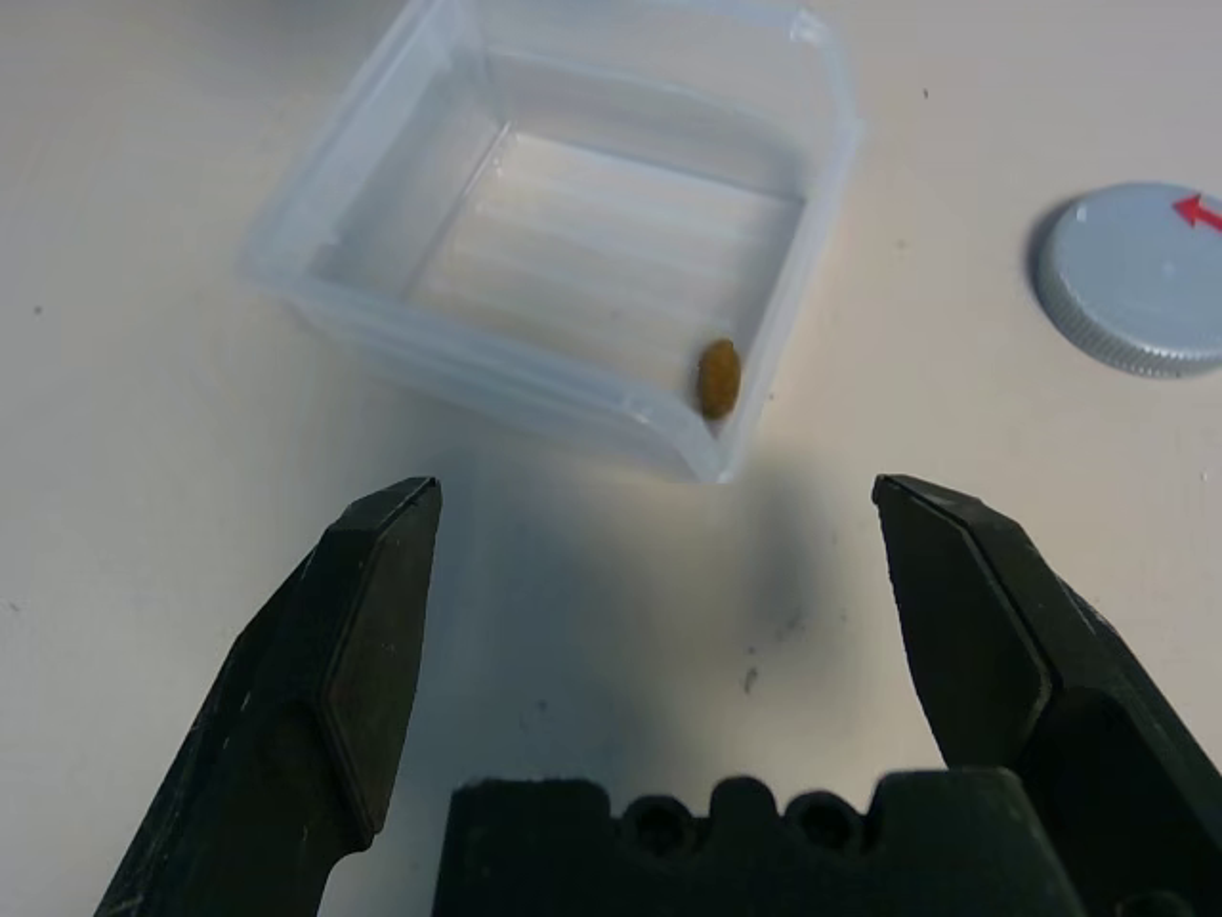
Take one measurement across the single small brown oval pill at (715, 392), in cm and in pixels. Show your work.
Physical span: about 1.7 cm
Edge pixels: (712, 424), (721, 339)
Span in the image = sqrt((721 - 712)^2 + (424 - 339)^2) = 85 px
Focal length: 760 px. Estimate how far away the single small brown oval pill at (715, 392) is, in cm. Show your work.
Depth = focal length * physical span / span in the image = 760 * 1.7 / 85 = 15.2 cm
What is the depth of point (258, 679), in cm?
7.6
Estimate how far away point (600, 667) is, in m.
0.129
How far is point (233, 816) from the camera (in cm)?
6.5
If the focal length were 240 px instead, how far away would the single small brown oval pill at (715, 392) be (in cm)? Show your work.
Depth = focal length * physical span / span in the image = 240 * 1.7 / 85 = 4.8 cm
